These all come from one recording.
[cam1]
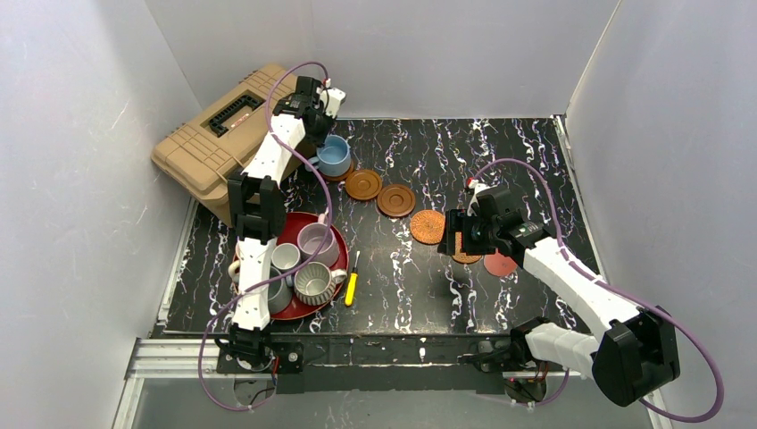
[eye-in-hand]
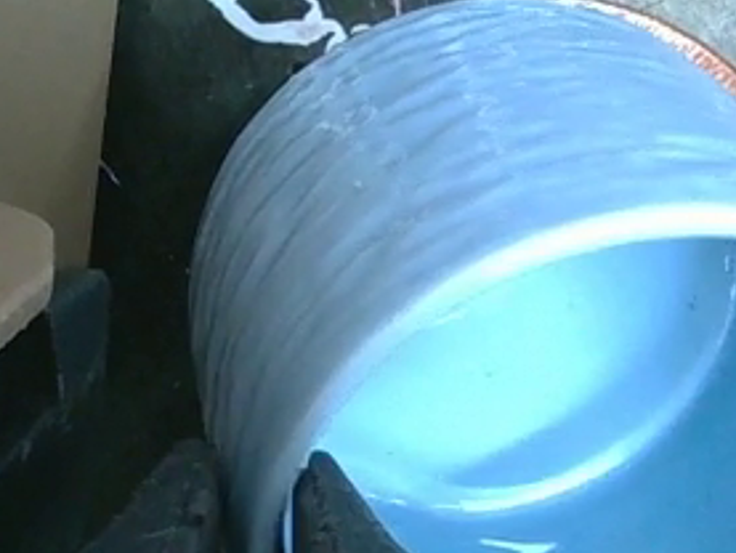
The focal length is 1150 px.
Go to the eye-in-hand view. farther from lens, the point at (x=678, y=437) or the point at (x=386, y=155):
the point at (x=678, y=437)
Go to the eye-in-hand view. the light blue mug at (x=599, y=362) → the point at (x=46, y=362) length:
10.0 cm
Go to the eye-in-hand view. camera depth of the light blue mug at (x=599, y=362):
18.5 cm
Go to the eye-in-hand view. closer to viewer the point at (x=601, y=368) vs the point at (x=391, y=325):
the point at (x=391, y=325)
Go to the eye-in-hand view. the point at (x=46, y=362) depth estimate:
11.3 cm
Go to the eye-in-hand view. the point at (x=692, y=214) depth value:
11.6 cm
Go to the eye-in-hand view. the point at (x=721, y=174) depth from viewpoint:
12.3 cm
